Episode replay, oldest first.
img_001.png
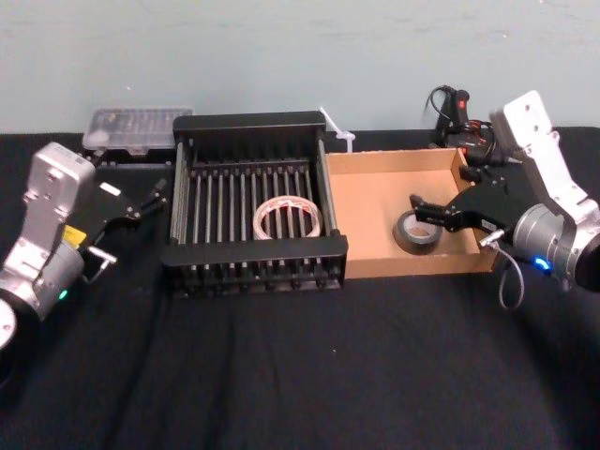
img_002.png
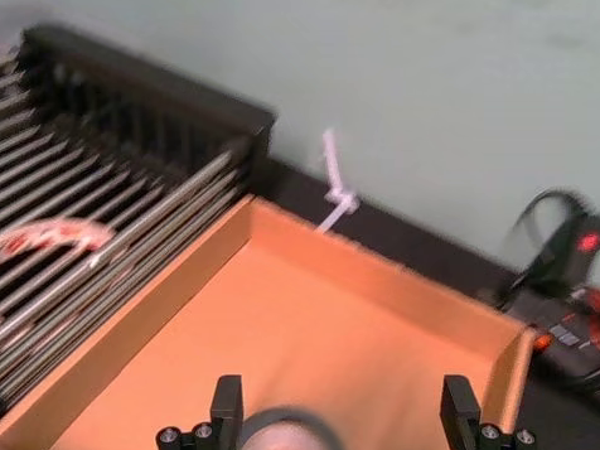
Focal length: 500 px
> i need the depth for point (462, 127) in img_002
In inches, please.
Maybe 13.6 in.
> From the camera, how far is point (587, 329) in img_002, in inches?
It's about 11.2 in away.
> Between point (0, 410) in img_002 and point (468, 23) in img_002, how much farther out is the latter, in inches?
3.8 in, approximately.
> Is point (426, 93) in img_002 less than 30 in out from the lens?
Yep.
